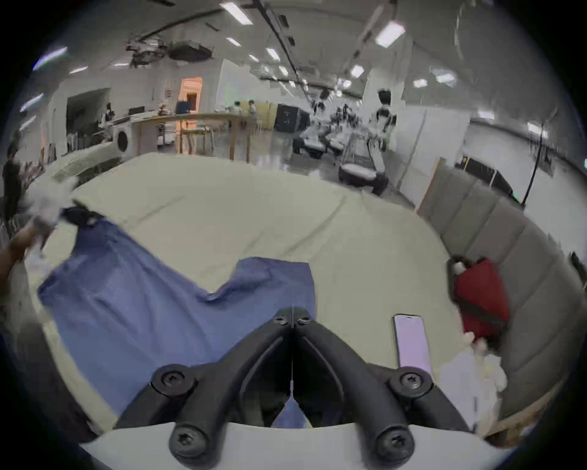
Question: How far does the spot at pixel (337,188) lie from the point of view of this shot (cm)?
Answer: 86.1

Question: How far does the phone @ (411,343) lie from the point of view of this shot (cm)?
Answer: 24.4

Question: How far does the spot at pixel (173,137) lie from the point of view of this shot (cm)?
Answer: 304.1

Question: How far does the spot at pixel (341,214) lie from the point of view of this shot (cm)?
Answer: 62.2

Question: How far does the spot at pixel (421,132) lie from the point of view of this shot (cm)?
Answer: 205.8

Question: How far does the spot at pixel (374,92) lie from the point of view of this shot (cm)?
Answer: 375.7

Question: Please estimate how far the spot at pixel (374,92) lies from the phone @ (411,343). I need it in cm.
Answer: 622.8

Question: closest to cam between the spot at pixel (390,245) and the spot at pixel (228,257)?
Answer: spot at pixel (228,257)

